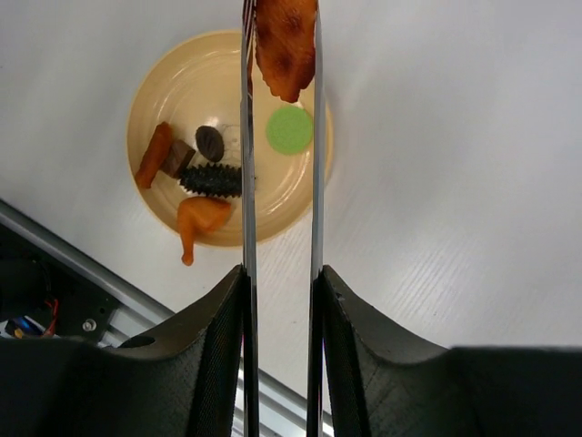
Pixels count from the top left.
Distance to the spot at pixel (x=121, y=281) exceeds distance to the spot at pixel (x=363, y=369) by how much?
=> about 326 millimeters
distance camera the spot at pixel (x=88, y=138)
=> about 374 millimeters
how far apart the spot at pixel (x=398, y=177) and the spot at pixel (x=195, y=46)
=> about 225 millimeters
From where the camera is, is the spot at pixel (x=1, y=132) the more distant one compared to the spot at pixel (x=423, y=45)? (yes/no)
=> yes
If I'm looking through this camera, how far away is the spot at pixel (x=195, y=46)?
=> about 328 millimeters
